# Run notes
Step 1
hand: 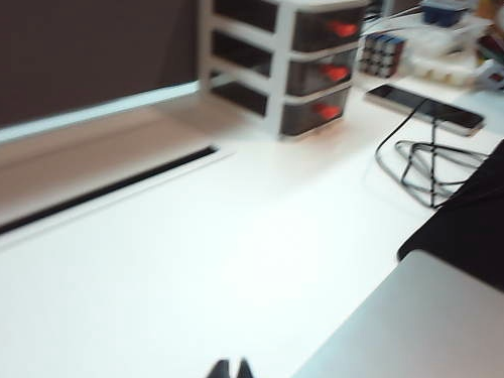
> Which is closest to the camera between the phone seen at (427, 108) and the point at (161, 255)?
The point at (161, 255)
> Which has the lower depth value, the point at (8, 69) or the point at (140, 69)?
The point at (8, 69)
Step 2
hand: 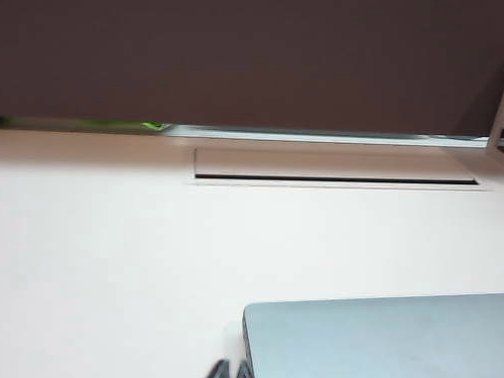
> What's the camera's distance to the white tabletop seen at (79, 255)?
15.5in
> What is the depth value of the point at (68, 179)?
20.3in
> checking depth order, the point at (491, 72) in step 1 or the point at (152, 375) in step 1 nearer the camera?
The point at (152, 375) in step 1
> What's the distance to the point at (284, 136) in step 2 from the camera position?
27.2in
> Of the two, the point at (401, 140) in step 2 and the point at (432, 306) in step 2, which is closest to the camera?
The point at (432, 306) in step 2
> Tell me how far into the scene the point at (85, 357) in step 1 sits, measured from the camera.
10.8in
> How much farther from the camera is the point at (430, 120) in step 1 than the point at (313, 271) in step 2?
9.2in
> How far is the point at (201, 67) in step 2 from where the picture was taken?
24.2in
